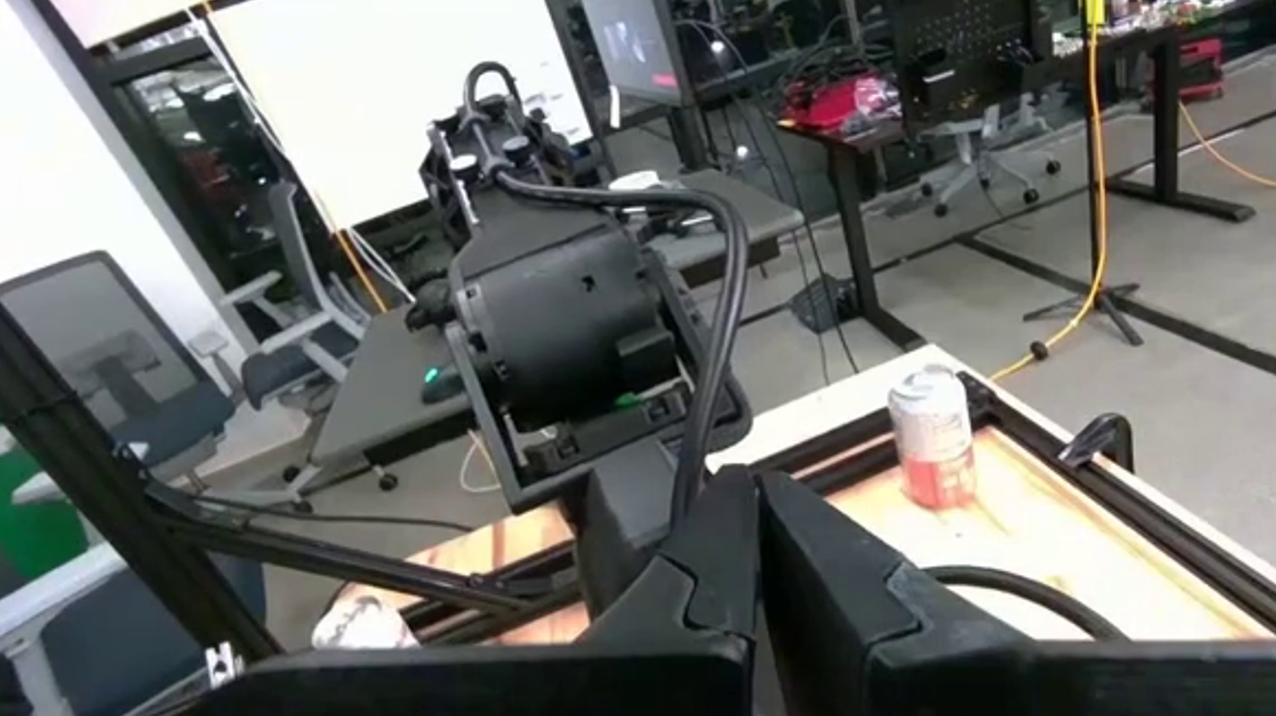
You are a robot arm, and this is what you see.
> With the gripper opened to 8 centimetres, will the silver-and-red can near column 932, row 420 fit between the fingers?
Yes.
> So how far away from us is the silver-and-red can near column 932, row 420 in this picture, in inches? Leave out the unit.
23.9
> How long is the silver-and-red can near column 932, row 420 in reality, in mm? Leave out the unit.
130
